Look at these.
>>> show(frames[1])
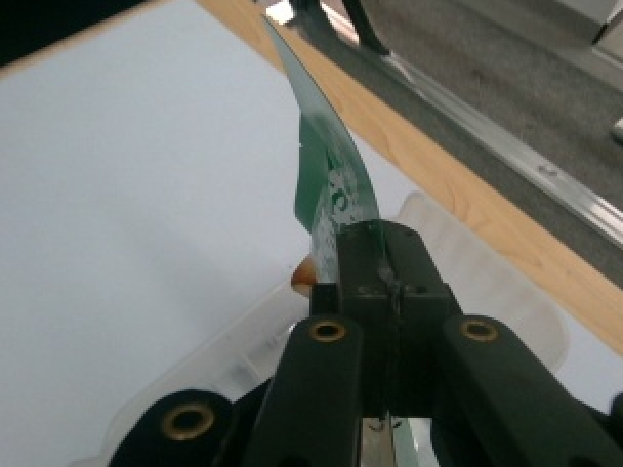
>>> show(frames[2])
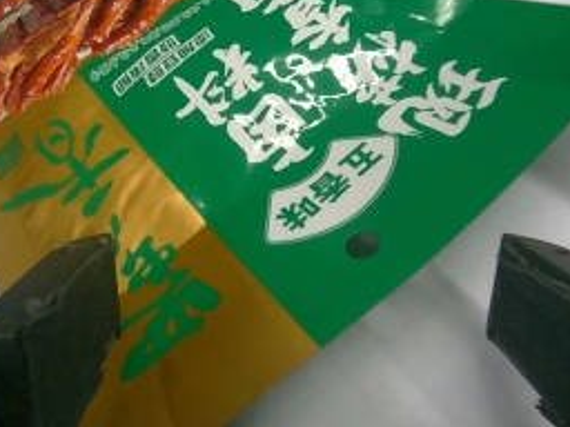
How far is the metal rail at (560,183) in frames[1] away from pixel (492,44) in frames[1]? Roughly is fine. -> 2 ft
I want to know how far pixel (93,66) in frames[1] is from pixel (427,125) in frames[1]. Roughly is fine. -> 3 ft
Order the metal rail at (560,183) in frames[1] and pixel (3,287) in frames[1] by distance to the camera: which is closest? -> pixel (3,287) in frames[1]
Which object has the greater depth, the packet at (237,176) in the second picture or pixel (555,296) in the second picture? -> the packet at (237,176) in the second picture
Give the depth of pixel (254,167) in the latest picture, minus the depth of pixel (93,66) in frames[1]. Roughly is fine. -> -1 ft
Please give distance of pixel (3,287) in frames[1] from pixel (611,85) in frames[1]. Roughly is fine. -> 5 ft
